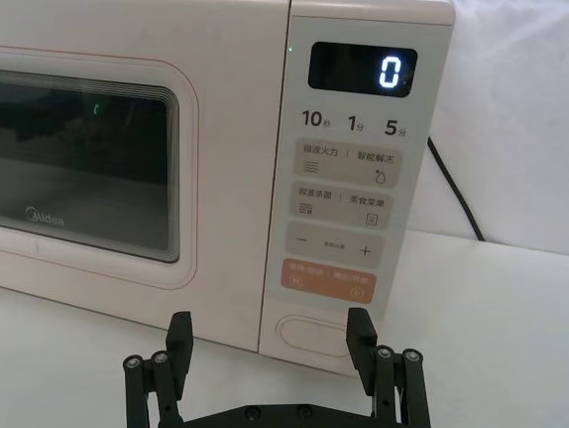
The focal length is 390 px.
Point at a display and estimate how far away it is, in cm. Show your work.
Pixel: (343, 68)
Opposite edges: (310, 63), (413, 74)
Size in the image = √((413 − 310)² + (74 − 63)²) = 104 px
True size ≈ 5.2 cm
Depth = focal length × true size ÷ size in the image = 390 × 5.2 ÷ 104 = 19.5 cm
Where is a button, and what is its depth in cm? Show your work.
Pixel: (316, 241)
Opposite edges: (286, 237), (381, 253)
Size in the image = √((381 − 286)² + (253 − 237)²) = 96 px
True size ≈ 5.8 cm
Depth = focal length × true size ÷ size in the image = 390 × 5.8 ÷ 96 = 23.6 cm
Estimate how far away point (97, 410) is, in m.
0.254
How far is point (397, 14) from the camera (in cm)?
18.9
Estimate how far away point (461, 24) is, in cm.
42.6
